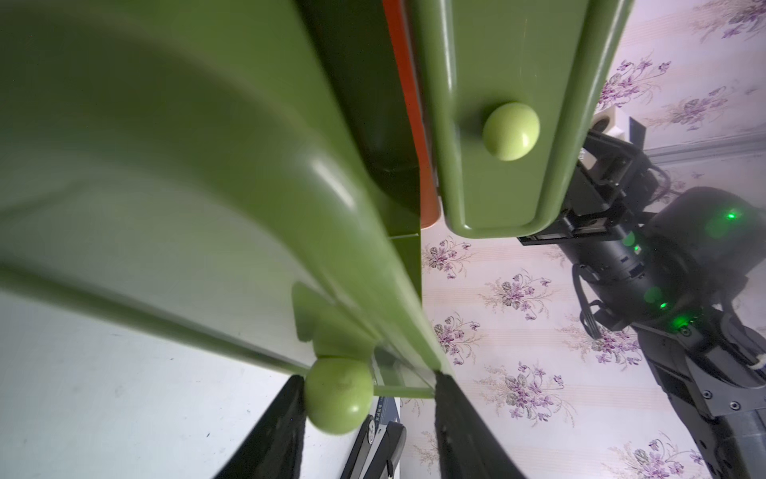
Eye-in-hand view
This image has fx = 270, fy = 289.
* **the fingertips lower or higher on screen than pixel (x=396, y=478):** higher
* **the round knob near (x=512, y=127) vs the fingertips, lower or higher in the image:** higher
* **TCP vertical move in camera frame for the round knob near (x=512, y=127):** up
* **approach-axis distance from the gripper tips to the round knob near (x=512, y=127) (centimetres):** 5.0
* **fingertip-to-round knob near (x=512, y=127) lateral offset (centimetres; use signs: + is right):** 5.3
